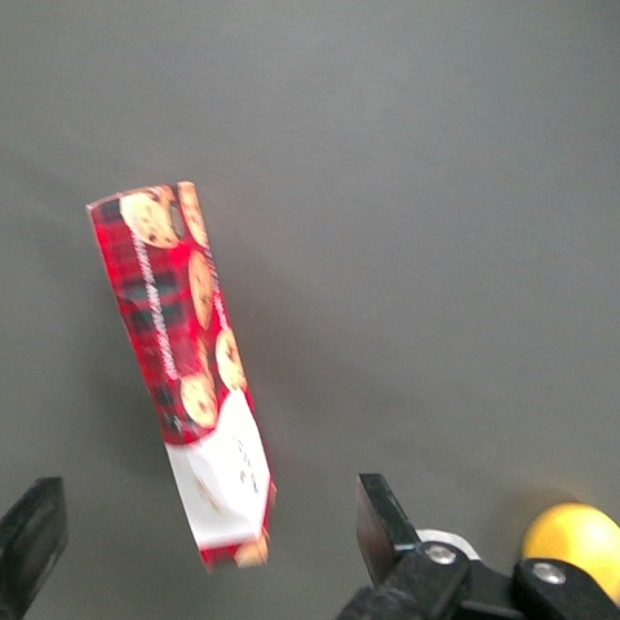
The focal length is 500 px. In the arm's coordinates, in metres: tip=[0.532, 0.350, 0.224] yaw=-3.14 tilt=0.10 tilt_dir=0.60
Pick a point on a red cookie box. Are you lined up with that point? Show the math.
Red cookie box: pixel (189, 362)
Going straight down, the gripper lands at: (250, 320)
Error right in the picture: about -0.029 m
Error up in the picture: about -0.002 m
Picture right, in the arm's axes = (cos(yaw), sin(yaw)) = (cos(-3.14), sin(-3.14)) = (-1.000, -0.002)
Picture up, in the arm's axes = (-sin(yaw), cos(yaw)) = (0.002, -1.000)
Move = error right * picture right + error up * picture up = -0.029 * (-1.000, -0.002) + (-0.002) * (0.002, -1.000) = (0.029, 0.002) m
Goal = tip + move = (0.532, 0.350) + (0.029, 0.002) = (0.561, 0.352) m
Length of the move = sqrt(0.029^2 + 0.002^2) = 0.029 m
Lined up (within 0.02 m)? 0.029 >= 0.02, so no
